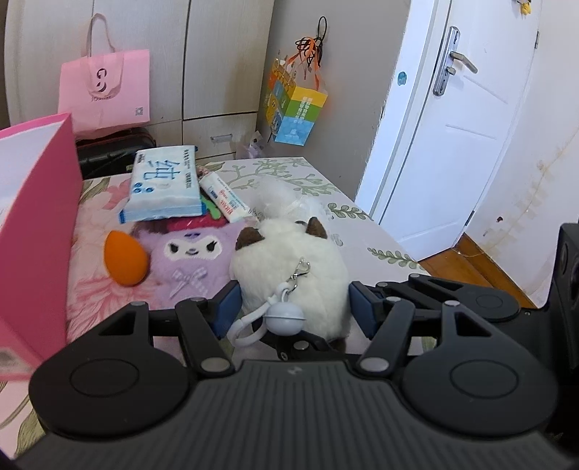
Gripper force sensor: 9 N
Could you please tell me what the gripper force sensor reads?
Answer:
The gripper force sensor reads 9 N.
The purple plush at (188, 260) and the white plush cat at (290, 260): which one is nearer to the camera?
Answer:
The white plush cat is closer to the camera.
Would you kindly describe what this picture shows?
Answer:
A black device sits in front of a fluffy white round object and several colourful items on a patterned surface, with cabinets and a white door behind.
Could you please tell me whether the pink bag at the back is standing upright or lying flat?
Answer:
The pink bag is standing upright.
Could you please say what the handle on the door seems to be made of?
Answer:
It seems to be made of metal.
